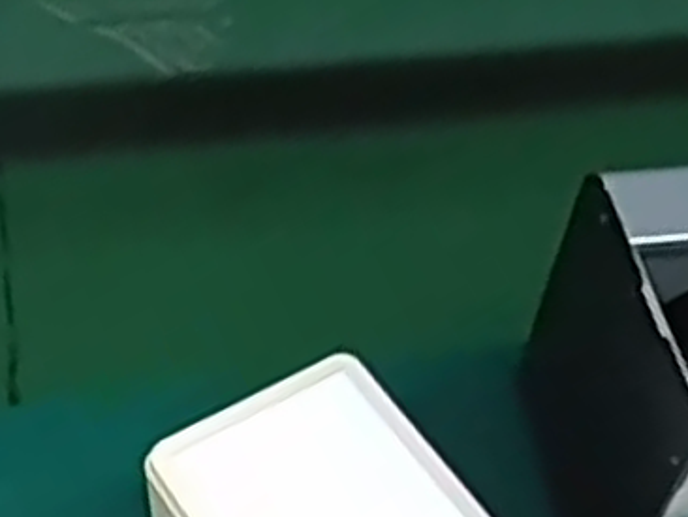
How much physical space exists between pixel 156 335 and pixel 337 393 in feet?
0.36

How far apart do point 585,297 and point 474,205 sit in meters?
0.12

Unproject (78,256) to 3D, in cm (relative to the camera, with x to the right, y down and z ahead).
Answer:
(-13.2, -0.1, 63.7)

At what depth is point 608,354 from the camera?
0.48 metres

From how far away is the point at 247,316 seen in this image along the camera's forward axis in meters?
0.59

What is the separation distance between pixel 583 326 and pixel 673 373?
66 millimetres

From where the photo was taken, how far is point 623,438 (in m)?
0.47

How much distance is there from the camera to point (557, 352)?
1.723 ft

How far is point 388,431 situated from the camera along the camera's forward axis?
1.716 ft

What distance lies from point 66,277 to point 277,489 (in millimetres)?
193

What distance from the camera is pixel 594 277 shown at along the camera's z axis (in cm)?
49.6

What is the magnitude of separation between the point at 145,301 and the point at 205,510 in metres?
0.15

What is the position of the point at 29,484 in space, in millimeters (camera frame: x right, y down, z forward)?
(-135, 96, 541)

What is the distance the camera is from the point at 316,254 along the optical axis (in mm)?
594

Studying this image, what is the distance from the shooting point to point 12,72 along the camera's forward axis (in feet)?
2.48

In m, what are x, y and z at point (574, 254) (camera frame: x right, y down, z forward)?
(0.091, -0.001, 0.517)

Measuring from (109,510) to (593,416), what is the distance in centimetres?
20.4

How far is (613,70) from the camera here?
666mm
